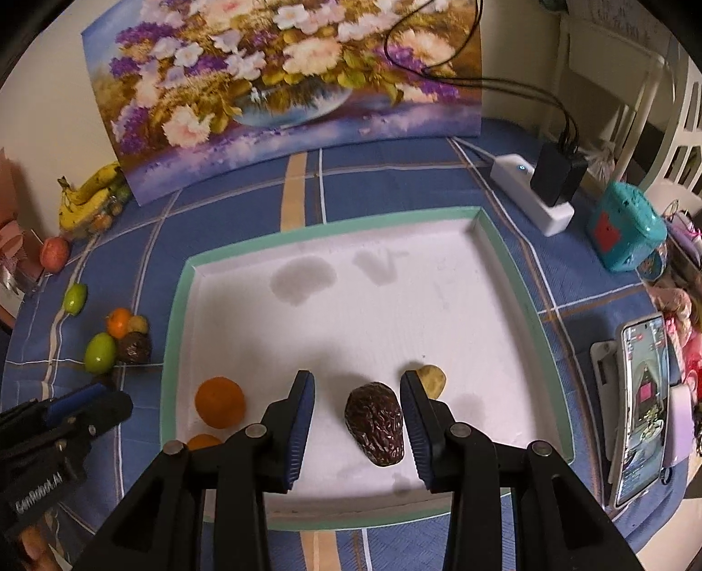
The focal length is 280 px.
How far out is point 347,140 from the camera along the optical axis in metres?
0.368

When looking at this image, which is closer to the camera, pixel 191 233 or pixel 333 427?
pixel 333 427

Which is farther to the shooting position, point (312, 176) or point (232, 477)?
point (312, 176)

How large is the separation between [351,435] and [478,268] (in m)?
0.177

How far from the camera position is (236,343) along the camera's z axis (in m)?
0.220

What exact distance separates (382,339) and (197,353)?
16.4cm

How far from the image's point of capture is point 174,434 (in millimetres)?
164

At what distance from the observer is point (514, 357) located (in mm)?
187

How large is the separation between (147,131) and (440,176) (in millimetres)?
437

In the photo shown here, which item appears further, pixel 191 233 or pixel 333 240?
pixel 191 233

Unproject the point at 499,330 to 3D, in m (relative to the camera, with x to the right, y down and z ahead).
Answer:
(0.120, 0.035, 0.201)

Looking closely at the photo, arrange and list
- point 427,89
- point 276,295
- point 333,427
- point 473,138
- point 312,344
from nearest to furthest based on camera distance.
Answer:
1. point 333,427
2. point 312,344
3. point 276,295
4. point 427,89
5. point 473,138

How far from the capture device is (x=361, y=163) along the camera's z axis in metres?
0.337

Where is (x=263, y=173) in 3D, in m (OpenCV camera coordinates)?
(-0.121, -0.157, 0.354)

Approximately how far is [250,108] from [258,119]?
0.068 ft

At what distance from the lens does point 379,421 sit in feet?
0.495

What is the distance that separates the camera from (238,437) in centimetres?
6.9

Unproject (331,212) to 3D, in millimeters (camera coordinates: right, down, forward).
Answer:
(-20, -76, 283)

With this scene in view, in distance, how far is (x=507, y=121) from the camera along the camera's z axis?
0.420m

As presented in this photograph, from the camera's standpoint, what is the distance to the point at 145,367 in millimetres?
216

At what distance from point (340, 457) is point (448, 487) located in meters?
0.125

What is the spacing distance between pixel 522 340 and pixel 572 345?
58mm

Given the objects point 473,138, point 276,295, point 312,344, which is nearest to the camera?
point 312,344
